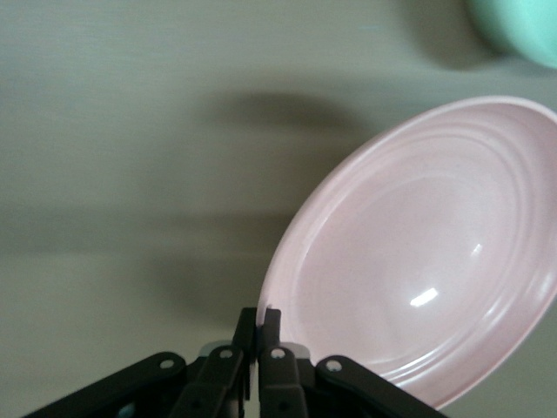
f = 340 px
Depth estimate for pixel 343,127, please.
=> About 249 mm.
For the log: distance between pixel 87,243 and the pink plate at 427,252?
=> About 235 mm.
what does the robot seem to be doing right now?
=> picking up or moving a dish
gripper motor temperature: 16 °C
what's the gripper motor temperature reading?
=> 16 °c
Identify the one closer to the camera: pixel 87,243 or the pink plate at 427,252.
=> The pink plate at 427,252.
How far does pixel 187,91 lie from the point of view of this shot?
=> About 222 mm.
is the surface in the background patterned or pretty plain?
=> pretty plain, with some soft shadows
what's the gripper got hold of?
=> the rim of a pink plate
